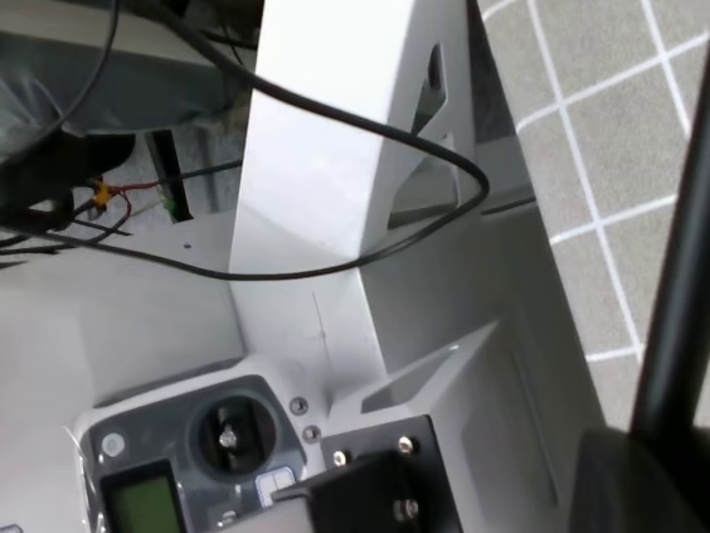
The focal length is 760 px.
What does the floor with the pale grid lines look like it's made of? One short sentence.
It looks like grey tiles with light grout lines.

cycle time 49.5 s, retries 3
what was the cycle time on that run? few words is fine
49.5 s

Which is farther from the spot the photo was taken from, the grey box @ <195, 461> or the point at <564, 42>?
the grey box @ <195, 461>

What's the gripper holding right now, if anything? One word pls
Nothing

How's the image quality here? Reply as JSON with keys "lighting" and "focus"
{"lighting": "bright enough to see clearly", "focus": "slightly soft"}

